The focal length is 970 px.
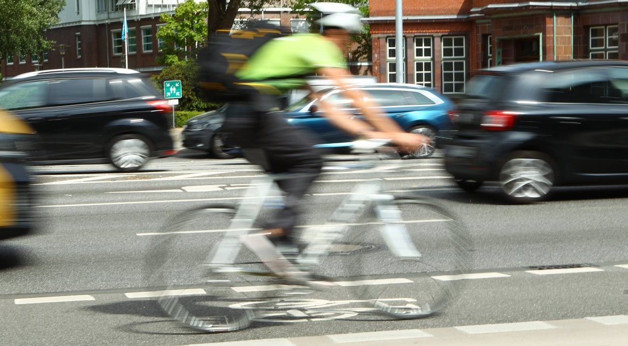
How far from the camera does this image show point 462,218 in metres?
10.3

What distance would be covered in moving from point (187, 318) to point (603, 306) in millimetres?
2601

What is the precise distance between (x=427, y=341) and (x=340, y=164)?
3.50ft

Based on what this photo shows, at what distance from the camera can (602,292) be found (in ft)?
21.4

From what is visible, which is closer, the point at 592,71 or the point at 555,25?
the point at 592,71

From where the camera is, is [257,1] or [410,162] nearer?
[410,162]

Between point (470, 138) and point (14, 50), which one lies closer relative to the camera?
point (470, 138)

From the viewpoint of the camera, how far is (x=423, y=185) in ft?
44.9

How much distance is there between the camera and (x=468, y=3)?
41.0 m

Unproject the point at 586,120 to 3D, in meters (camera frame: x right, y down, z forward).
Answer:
(3.20, -0.62, 11.45)

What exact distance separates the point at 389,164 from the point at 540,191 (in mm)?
6583

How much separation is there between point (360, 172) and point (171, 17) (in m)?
61.9

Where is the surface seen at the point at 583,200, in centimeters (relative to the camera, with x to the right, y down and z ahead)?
(328, 34, 1186)

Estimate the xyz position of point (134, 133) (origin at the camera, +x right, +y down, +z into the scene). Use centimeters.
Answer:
(-326, -71, 1766)

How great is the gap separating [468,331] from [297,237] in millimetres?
1083

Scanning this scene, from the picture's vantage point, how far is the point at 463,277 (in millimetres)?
5650

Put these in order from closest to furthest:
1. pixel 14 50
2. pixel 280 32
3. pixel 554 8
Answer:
pixel 280 32, pixel 554 8, pixel 14 50

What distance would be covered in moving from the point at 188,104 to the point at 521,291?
32178 mm

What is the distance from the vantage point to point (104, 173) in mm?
17605

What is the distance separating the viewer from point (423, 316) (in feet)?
18.7

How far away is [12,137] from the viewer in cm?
758

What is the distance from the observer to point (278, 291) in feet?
17.8

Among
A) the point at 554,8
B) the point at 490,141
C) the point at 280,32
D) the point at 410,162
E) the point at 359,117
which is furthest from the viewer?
the point at 554,8
